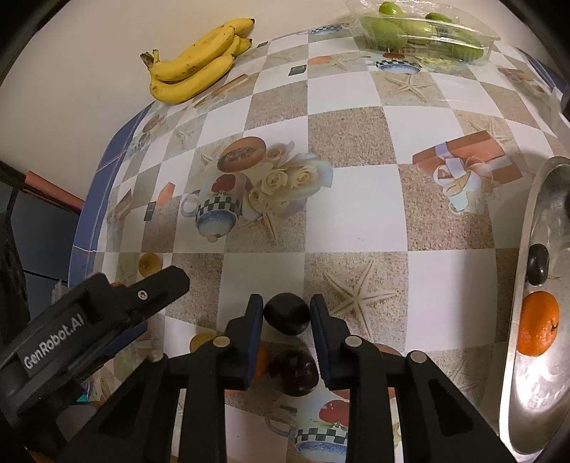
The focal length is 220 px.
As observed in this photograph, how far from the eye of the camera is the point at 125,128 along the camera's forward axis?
42.2cm

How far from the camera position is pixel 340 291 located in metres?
0.13

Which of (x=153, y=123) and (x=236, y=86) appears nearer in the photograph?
(x=236, y=86)

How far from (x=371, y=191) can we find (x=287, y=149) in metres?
0.08

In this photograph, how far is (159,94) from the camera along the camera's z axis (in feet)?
0.89

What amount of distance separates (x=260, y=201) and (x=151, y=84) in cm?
35.7

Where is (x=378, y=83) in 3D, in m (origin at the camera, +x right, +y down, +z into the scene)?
(0.090, -0.154, 0.151)

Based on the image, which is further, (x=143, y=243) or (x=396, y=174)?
(x=143, y=243)

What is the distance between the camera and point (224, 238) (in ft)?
0.57

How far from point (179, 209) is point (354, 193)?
6.65 inches

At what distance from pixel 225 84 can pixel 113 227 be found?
0.921 feet

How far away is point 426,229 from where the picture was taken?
0.12 meters

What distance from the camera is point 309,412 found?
113 mm

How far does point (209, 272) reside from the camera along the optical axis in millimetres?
171

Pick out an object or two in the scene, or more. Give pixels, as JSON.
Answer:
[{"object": "dark plum", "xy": [539, 264]}, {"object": "metal plate", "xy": [520, 284]}]

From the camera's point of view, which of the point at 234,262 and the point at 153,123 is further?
the point at 153,123

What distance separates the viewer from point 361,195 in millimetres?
137

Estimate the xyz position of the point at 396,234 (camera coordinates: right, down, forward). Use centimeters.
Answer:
(7.0, -0.7, 12.3)
